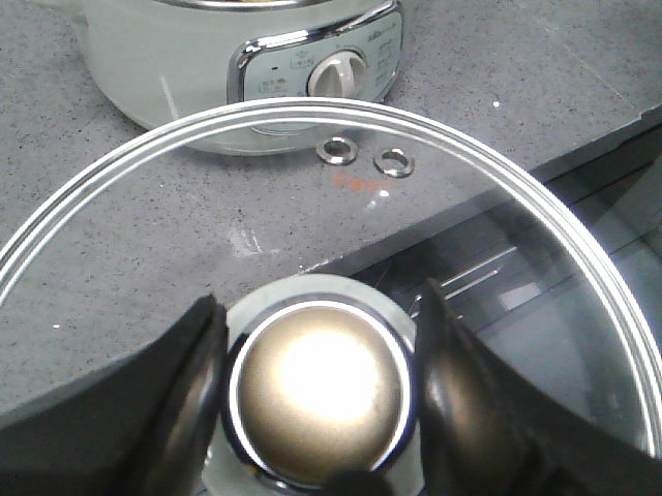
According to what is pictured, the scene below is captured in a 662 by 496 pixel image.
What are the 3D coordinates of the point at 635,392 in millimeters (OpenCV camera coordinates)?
(103, 57, 174)

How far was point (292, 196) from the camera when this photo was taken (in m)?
0.363

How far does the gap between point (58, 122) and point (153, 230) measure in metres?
0.127

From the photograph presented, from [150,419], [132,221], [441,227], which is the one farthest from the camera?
[441,227]

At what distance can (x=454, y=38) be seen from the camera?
469mm

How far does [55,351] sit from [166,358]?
246 mm

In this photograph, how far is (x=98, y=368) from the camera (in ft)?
0.949

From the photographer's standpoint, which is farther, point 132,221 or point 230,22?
point 132,221

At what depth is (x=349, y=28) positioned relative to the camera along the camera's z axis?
0.945 ft

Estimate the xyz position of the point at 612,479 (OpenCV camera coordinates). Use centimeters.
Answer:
(3.4, 3.1, 6.1)

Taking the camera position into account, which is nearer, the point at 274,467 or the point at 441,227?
the point at 274,467

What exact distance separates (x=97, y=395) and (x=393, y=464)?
0.199 feet

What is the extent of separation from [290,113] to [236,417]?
125mm

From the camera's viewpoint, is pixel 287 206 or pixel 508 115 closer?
pixel 287 206

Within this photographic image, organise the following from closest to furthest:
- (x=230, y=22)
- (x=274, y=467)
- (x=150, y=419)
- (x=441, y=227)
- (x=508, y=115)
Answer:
(x=150, y=419), (x=274, y=467), (x=230, y=22), (x=441, y=227), (x=508, y=115)

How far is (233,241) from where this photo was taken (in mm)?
340

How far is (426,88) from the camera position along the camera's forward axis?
0.431m

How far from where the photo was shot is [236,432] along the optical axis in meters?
0.106

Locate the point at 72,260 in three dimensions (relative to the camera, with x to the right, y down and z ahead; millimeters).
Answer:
(-164, 23, 324)

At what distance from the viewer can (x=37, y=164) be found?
362mm

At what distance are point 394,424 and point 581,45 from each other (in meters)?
0.476

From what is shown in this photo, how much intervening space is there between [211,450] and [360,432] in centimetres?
3.2

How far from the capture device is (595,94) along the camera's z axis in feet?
1.443
